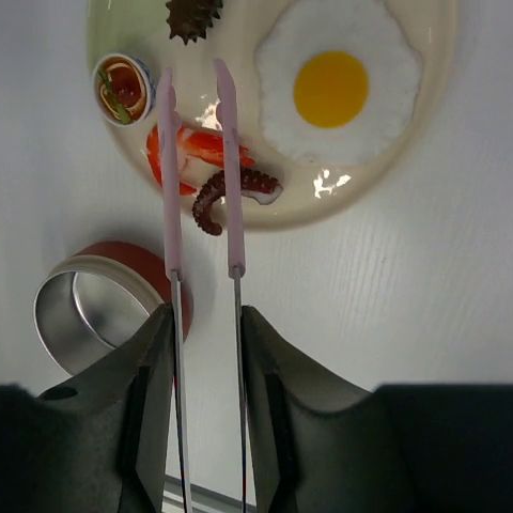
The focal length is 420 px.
### Which way must you shift to be aligned with the food at (340, 70): left or right?
right

### how far do the fingers have to go forward to get to the pale plate at (130, 27)
Measure in mm. Leave out the unit.
196

### In this image, how far are the gripper's fingertips from the small bowl at (119, 63), in mm? Leave out the unit.
177

### What is the depth gap between the gripper fingertips and the food at (340, 70), along the approach direction only, in mm? Leave out the unit.
140

### My fingers vs the pale plate at (130, 27): how far apart, left to right, in mm?
left 48

